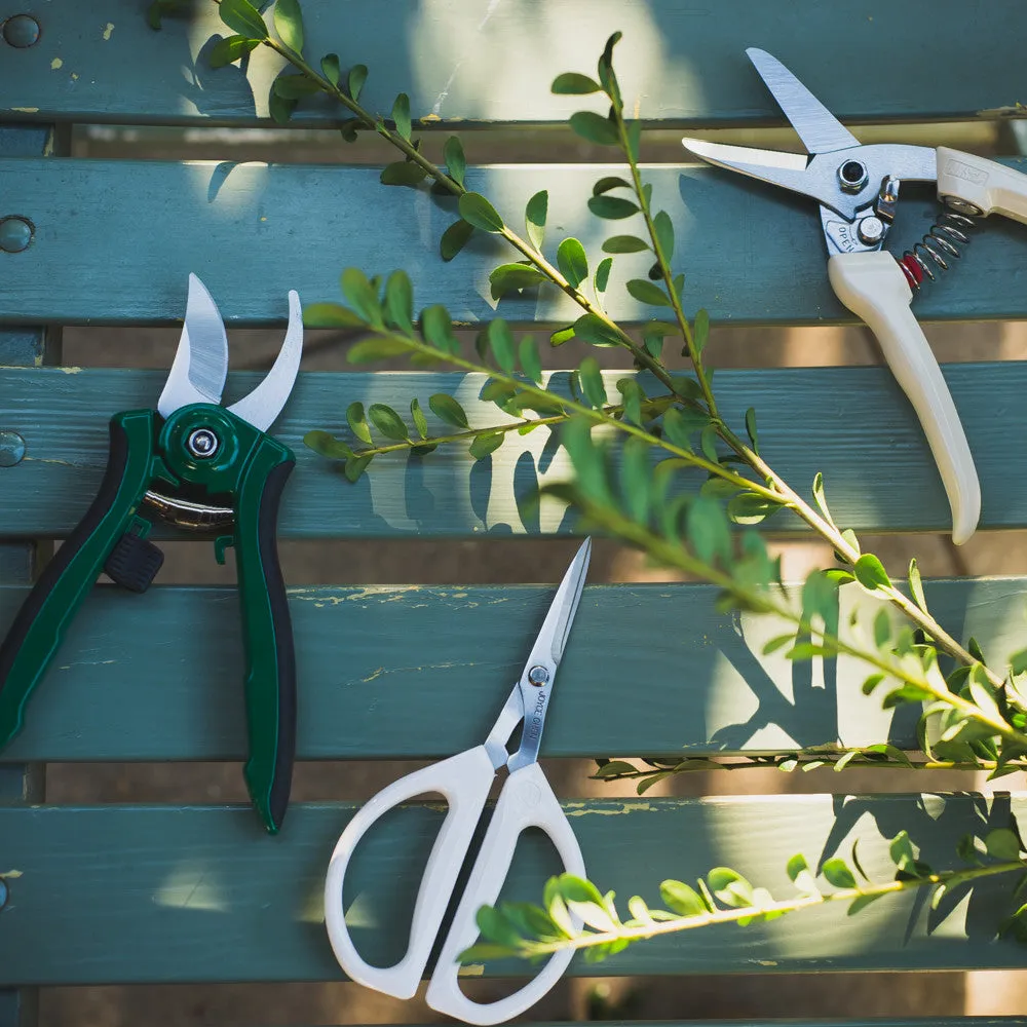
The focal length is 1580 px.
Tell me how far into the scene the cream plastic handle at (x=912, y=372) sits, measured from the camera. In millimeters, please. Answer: The depth is 540 millimeters.
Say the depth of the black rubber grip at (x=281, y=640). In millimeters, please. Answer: Looks like 509 millimeters.
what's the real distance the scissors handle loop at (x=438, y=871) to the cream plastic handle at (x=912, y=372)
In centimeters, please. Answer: Best guess: 23.2 centimeters.
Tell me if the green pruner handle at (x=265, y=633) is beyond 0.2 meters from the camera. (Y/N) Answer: Y
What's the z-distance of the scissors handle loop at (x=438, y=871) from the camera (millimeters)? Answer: The scissors handle loop at (x=438, y=871) sits about 511 millimeters away.
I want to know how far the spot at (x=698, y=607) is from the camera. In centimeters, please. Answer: 54.5 centimeters from the camera.
